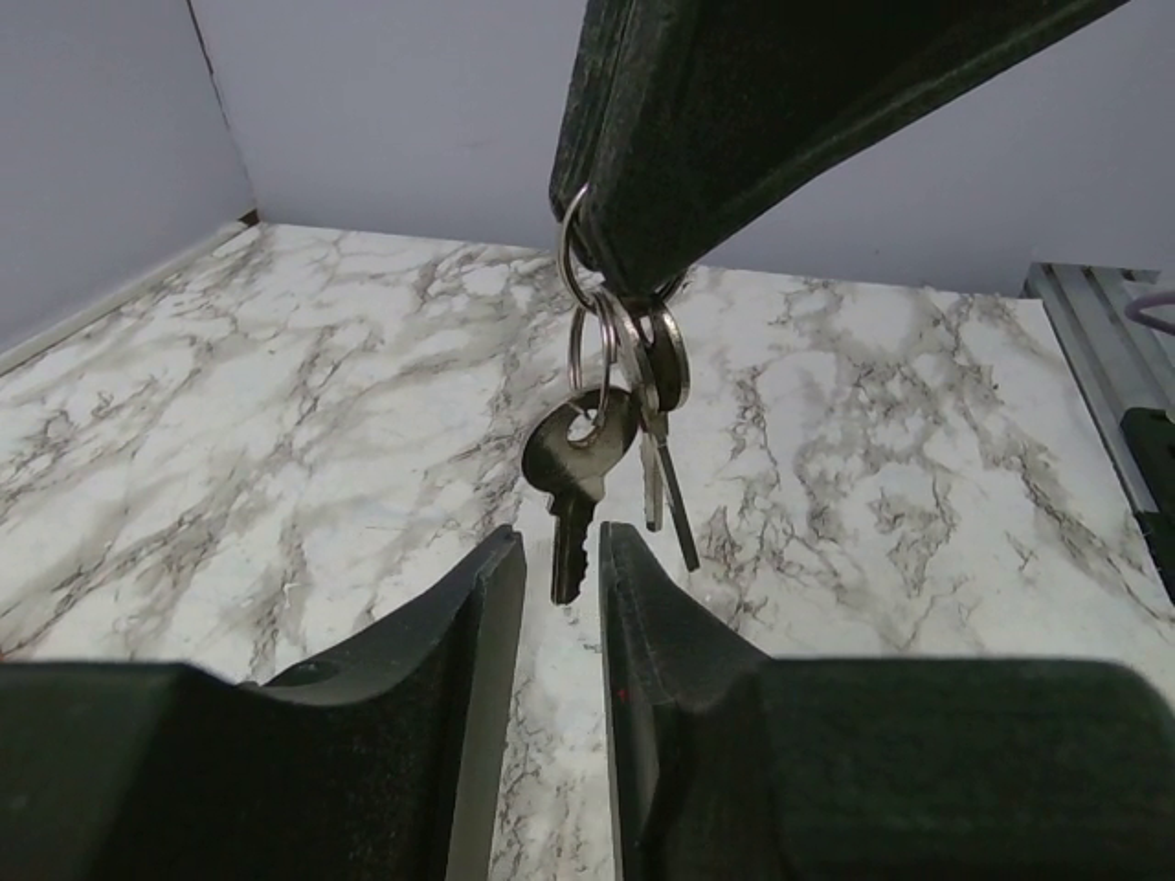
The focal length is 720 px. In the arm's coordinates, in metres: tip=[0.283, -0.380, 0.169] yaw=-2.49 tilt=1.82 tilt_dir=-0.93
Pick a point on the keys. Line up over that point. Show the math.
Keys: pixel (582, 459)
Going straight down, the gripper lands at: (583, 876)
Error right in the picture ≈ 0.007 m
Error up in the picture ≈ -0.024 m (as if seen from straight overhead; perspective puts the point's pixel above the landing spot)
Picture right, in the arm's axes = (cos(yaw), sin(yaw)) = (cos(-2.49), sin(-2.49)) = (-0.795, -0.606)
Picture up, in the arm's axes = (-sin(yaw), cos(yaw)) = (0.606, -0.795)
Move = error right × picture right + error up × picture up = 0.007 × (-0.795, -0.606) + (-0.024) × (0.606, -0.795) = (-0.020, 0.015) m
New position = tip + move = (0.283, -0.380) + (-0.020, 0.015) = (0.263, -0.365) m
Distance to move = √((-0.020)² + 0.015²) = 0.025 m
Already lined up (within 0.02 m)? 0.025 ≥ 0.02, so no
